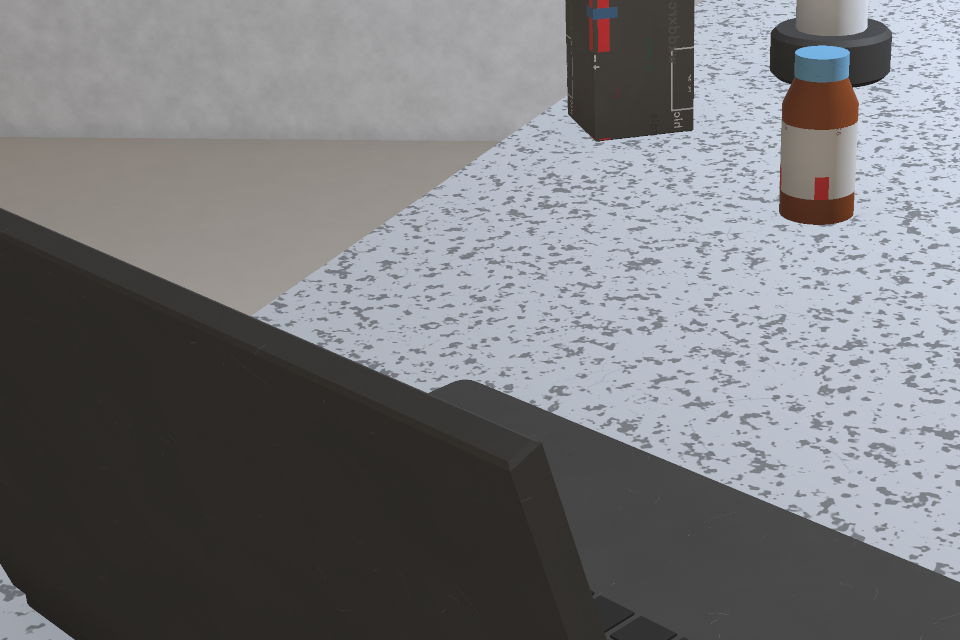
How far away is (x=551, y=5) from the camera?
3.382 meters

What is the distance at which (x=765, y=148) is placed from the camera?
109.1cm

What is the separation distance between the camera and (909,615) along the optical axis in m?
0.576

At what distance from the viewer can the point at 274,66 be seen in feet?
11.586

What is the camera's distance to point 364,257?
943mm

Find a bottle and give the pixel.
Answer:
[819,139]

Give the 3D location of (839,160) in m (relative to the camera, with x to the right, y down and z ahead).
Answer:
(0.202, -0.089, 0.945)

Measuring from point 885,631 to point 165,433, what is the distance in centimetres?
28.4

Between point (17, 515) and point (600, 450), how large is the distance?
24.7 cm

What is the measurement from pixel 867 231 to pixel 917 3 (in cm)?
55.9

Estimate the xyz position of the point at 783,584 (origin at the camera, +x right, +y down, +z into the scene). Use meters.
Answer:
(0.108, 0.094, 0.597)

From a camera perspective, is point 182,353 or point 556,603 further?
point 182,353

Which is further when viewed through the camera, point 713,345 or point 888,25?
point 888,25

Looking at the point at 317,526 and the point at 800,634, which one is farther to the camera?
the point at 800,634

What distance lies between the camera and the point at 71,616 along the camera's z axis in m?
0.588

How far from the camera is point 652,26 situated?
3.600 ft

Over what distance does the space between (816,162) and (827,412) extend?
24.1cm

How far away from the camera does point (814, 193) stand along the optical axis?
3.123ft
